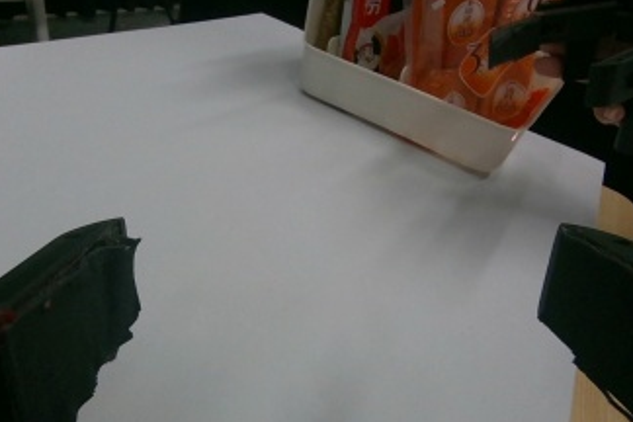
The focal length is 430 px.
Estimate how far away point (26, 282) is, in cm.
6.1
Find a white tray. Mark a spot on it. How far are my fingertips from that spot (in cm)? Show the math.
Where the fingertips would meet: pixel (333, 251), depth ≈ 11.4 cm
White tray: pixel (454, 131), depth ≈ 36.9 cm
Forward = object depth − fingertip depth = 36.9 − 11.4 = 25.5 cm
Right of the fingertips ≈ 12.7 cm
Down from the fingertips ≈ -8.7 cm
Total distance = √(forward² + right² + down²) = √(25.5² + 12.7² + (-8.7)²) = 29.8 cm
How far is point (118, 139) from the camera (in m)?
0.304
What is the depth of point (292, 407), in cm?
18.0
